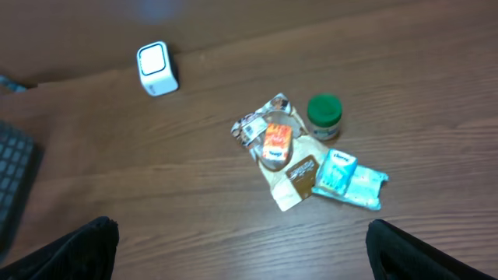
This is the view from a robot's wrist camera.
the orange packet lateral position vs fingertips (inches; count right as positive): 2.4
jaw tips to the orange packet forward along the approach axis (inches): 15.7
